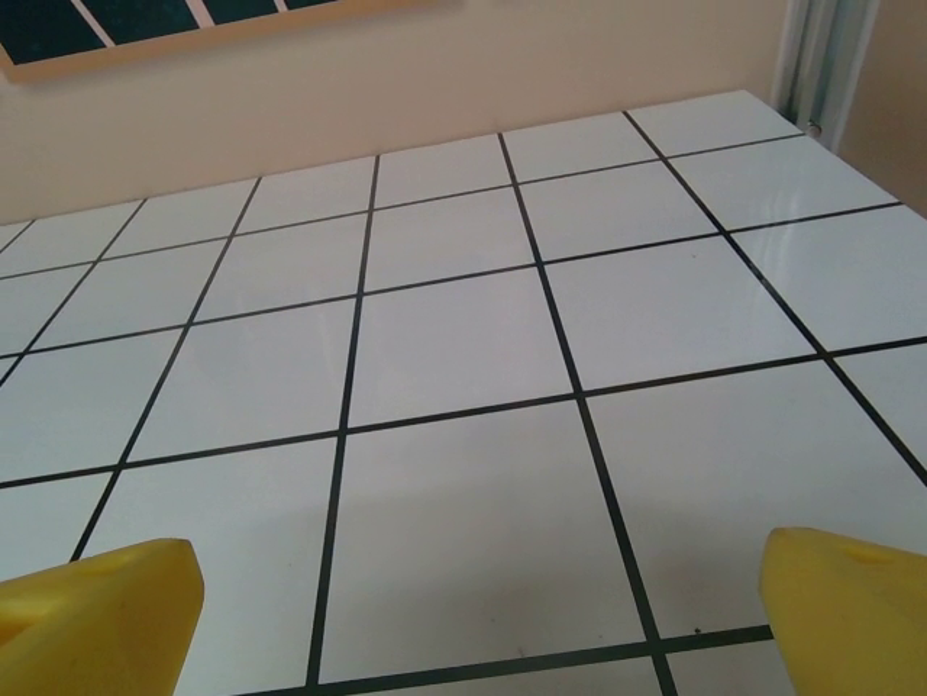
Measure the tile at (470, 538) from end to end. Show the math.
Physical size ≈ 9.5 cm
Edge pixels: (335, 557), (609, 520)
Apparent size = √((609 − 335)² + (557 − 520)²) = 276 px
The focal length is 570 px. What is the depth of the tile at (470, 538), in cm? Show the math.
Depth = focal length × physical size / apparent size = 570 × 9.5 / 276 = 19.6 cm
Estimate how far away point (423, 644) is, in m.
0.171
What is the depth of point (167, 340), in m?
0.314
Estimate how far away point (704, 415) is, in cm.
21.8
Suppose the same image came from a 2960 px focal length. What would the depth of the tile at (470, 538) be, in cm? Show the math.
Depth = focal length × physical size / apparent size = 2960 × 9.5 / 276 = 101.9 cm
